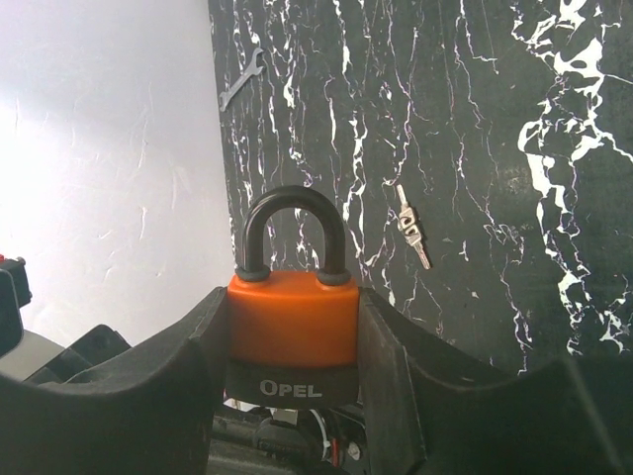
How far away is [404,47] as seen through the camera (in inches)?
15.09

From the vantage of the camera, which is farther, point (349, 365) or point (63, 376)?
point (63, 376)

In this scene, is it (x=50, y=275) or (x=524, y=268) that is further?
(x=50, y=275)

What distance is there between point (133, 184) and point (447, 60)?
587 millimetres

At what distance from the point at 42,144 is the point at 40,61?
5.43 inches

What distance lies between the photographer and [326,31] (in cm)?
48.1

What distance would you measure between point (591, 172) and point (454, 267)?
12.4 cm

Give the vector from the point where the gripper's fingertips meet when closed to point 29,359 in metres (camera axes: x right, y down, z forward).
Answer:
(-0.123, 0.035, 0.039)

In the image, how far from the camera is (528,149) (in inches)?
11.57

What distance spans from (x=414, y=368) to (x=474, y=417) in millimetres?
27

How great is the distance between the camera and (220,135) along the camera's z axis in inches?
32.38

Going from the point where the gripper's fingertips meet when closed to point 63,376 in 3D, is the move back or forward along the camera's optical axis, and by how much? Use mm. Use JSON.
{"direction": "forward", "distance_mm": 28}

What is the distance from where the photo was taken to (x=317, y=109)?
0.508 meters

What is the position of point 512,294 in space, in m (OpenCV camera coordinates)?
(0.141, 0.041, 0.312)

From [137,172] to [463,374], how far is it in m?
0.771

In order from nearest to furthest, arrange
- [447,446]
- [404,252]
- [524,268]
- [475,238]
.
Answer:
[447,446] < [524,268] < [475,238] < [404,252]

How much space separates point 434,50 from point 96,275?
62.1cm

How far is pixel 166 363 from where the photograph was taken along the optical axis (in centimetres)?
8.0

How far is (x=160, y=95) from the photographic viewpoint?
2.560 feet

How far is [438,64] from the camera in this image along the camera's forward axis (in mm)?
353

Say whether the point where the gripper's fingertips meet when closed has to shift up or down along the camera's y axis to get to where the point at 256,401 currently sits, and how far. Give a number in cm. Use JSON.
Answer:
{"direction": "down", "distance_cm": 3.2}

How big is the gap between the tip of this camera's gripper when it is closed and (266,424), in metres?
0.058

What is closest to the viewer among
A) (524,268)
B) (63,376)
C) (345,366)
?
(345,366)

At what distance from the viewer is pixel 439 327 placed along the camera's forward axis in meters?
0.373

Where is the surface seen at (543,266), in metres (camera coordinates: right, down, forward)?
(0.152, 0.020, 0.292)

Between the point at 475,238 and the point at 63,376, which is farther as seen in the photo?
the point at 475,238

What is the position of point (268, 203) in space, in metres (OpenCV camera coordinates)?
(-0.014, -0.010, 0.127)
